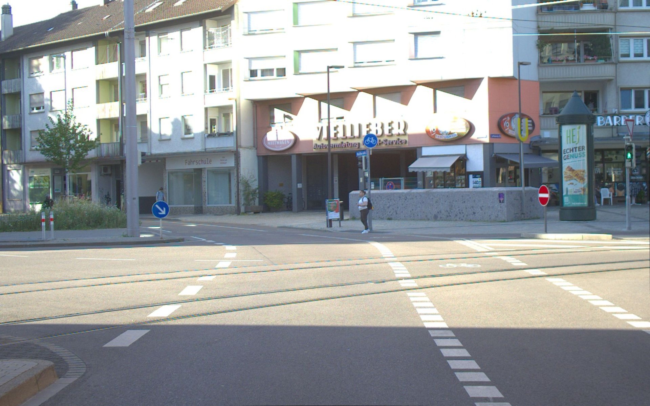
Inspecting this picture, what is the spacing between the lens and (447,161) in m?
60.6

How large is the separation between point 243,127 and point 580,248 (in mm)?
48825

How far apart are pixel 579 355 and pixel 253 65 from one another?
62253 millimetres

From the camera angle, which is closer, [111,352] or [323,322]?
[111,352]

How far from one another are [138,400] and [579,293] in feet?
30.6

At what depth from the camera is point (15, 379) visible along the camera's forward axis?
27.9ft

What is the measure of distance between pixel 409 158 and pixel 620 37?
18193 mm

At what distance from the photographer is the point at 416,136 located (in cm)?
6329

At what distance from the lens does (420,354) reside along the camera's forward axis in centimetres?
1091

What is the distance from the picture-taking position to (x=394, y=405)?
824cm

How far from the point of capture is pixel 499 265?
2145 centimetres

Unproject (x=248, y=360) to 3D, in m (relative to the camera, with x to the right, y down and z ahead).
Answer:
(-0.67, 1.45, 10.50)

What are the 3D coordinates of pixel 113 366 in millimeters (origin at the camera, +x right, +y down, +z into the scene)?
(-1805, 1439, 10003)

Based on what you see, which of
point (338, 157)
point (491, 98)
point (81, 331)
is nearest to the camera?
point (81, 331)

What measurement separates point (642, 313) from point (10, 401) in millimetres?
8453

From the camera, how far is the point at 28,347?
37.0ft

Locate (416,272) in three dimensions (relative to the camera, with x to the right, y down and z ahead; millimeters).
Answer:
(1629, 1275, 20084)

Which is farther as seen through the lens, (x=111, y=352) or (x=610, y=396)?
(x=111, y=352)

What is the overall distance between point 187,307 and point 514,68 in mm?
46291

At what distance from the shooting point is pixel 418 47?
206ft

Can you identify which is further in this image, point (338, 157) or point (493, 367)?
point (338, 157)

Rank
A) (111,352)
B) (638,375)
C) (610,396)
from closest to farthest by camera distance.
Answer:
(610,396), (638,375), (111,352)

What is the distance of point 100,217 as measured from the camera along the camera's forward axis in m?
50.5
